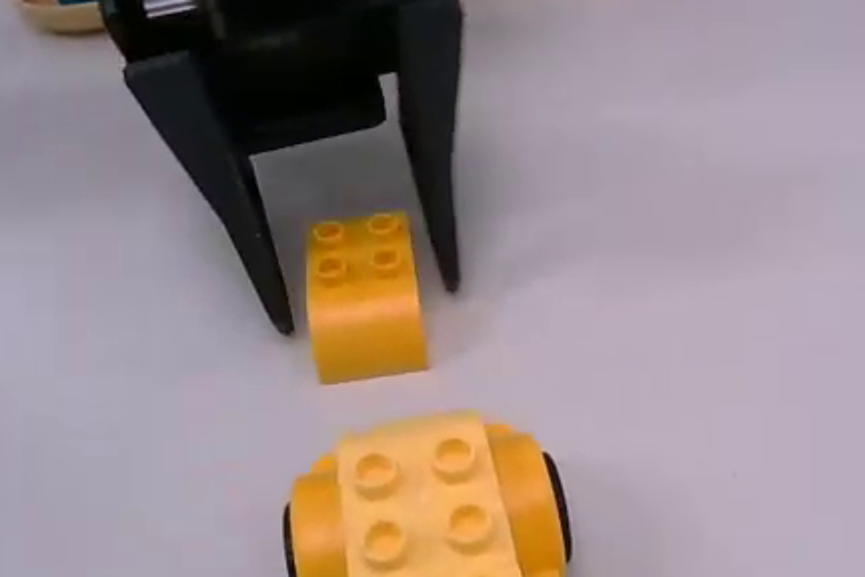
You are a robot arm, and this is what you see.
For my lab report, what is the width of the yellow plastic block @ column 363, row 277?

3.0 cm

